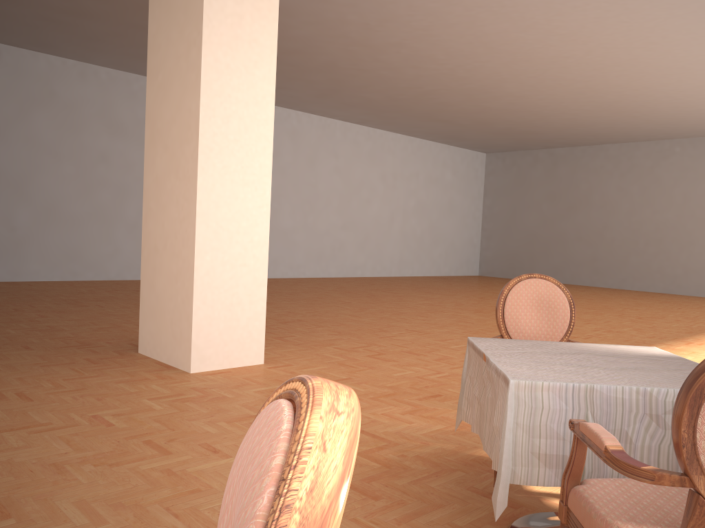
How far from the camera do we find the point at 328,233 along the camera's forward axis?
50.9 feet

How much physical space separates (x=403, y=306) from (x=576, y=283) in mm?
9822

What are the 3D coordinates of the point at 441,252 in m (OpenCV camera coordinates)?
(2.73, -0.58, 18.71)

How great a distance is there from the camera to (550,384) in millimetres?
1760

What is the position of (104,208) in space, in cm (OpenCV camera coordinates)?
(-471, -119, 1158)

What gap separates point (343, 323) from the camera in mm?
7503

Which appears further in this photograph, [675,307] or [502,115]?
[502,115]

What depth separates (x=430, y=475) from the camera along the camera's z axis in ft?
9.13

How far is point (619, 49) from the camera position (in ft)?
29.3

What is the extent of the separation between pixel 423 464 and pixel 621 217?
15.7m

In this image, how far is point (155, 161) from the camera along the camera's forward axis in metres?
4.92

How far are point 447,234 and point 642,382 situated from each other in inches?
678

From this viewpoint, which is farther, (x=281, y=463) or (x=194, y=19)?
(x=194, y=19)

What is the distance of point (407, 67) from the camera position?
34.1 feet

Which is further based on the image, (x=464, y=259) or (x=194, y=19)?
(x=464, y=259)

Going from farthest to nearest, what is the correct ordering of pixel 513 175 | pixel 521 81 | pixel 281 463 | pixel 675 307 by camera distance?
pixel 513 175, pixel 675 307, pixel 521 81, pixel 281 463

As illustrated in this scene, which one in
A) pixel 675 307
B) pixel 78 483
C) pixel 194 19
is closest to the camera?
pixel 78 483

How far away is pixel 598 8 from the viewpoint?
7.45 m

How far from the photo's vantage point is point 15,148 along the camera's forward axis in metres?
10.5

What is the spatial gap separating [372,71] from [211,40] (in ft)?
22.1

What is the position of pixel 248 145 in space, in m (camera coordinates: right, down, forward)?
(-0.80, -0.97, 4.71)

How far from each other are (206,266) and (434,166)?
1439 cm

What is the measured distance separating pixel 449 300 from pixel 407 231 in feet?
22.1
